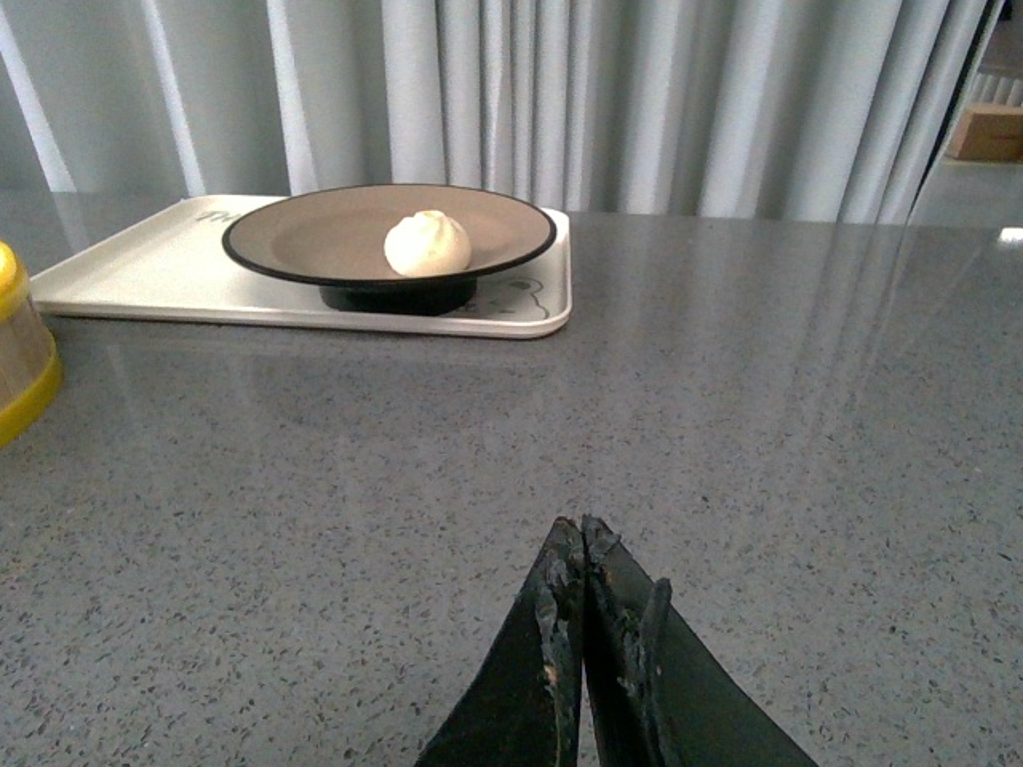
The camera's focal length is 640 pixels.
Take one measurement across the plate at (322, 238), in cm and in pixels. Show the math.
Physical size ≈ 21.6 cm
Edges: (224, 238), (553, 238)
Apparent size = 553 - 224 = 329 px
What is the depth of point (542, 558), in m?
0.087
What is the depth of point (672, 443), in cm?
31.6
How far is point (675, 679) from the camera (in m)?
0.065
